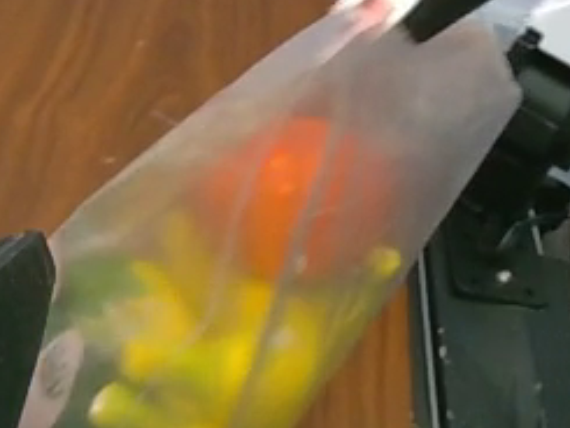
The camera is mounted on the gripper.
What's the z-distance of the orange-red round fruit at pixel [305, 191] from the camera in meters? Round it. 0.24
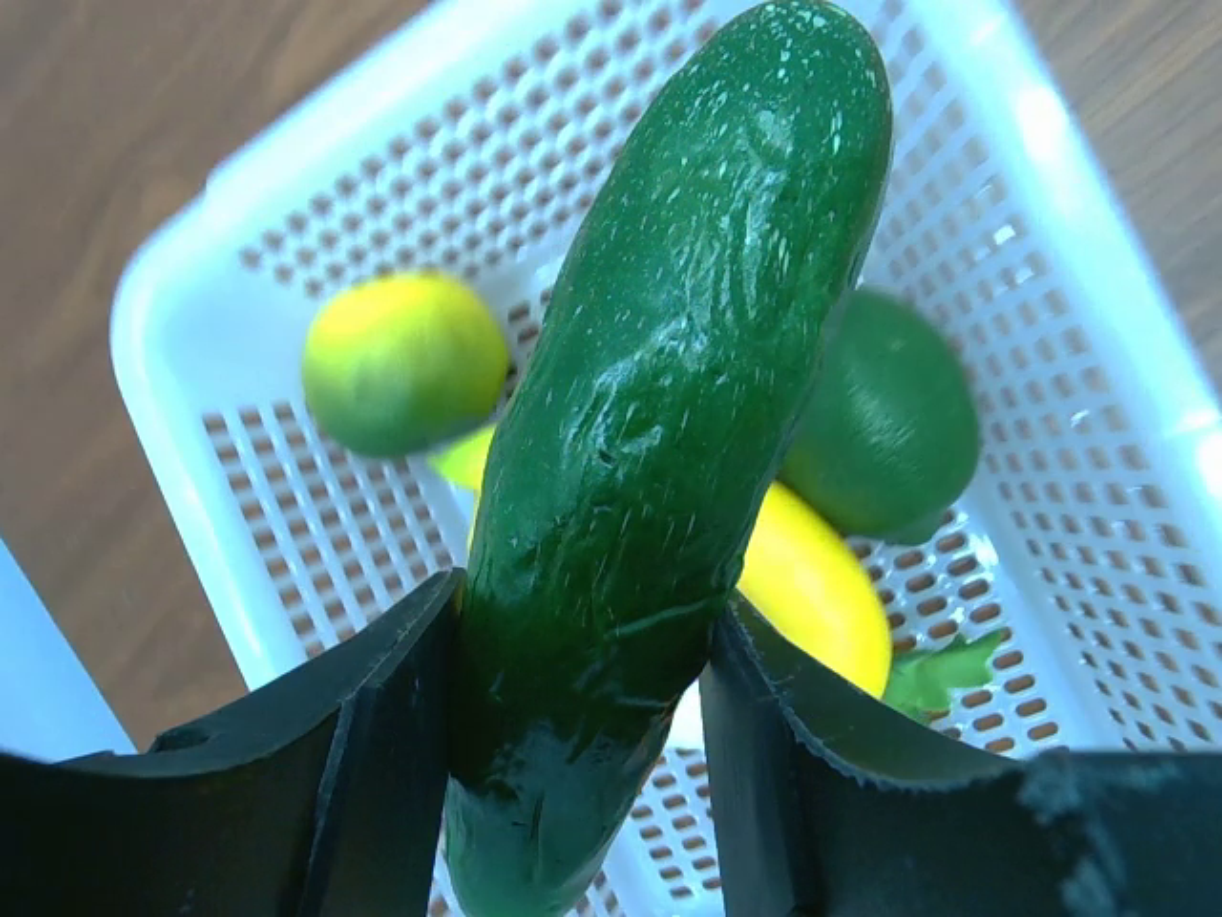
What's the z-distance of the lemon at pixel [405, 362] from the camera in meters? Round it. 0.24
